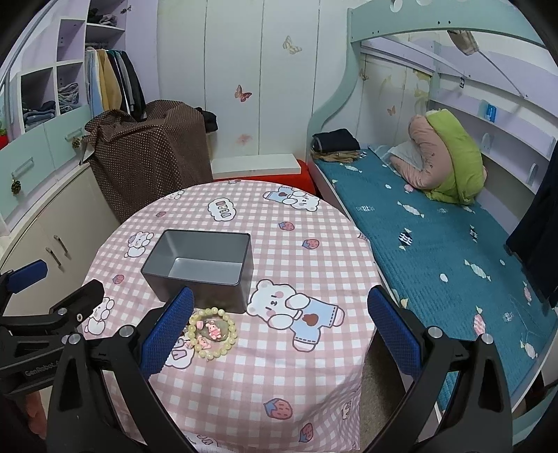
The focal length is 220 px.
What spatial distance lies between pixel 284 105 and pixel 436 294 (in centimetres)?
147.8

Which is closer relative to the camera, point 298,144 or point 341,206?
point 341,206

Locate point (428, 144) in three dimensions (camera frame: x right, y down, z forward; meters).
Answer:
(0.943, -0.518, 1.044)

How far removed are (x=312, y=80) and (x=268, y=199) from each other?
4.218 ft

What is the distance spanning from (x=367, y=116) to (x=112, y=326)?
188.8 centimetres

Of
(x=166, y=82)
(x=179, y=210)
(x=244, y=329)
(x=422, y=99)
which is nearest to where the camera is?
(x=244, y=329)

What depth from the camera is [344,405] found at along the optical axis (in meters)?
0.250

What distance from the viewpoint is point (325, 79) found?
1281mm

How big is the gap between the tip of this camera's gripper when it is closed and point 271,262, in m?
0.226

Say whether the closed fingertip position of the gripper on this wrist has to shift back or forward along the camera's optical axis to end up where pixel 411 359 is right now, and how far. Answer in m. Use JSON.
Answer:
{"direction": "back", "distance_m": 0.071}

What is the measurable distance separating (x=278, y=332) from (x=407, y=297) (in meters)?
0.550

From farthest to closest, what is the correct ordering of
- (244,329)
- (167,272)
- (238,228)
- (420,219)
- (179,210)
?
(420,219) > (179,210) > (238,228) > (167,272) > (244,329)

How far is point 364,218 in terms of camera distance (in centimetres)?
92.9

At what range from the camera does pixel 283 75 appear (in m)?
1.248

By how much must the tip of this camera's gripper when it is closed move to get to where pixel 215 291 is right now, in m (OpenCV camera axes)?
(-0.078, 0.042, 0.117)

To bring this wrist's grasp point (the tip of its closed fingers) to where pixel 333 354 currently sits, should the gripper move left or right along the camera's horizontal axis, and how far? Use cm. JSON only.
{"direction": "right", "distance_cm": 6.7}

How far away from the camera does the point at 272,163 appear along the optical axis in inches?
57.88

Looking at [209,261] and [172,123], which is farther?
[172,123]

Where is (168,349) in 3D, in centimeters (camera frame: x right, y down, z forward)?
(-4.8, 5.3, 7.4)

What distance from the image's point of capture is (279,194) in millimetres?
524

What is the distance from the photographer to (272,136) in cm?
153.7

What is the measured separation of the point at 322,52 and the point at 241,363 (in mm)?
1725

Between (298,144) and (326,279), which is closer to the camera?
(326,279)

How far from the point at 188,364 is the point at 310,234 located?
307mm

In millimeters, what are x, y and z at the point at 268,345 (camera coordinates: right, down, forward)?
(-13, 150, 242)

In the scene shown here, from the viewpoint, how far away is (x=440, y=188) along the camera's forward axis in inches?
40.98

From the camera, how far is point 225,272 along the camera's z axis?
0.333 metres
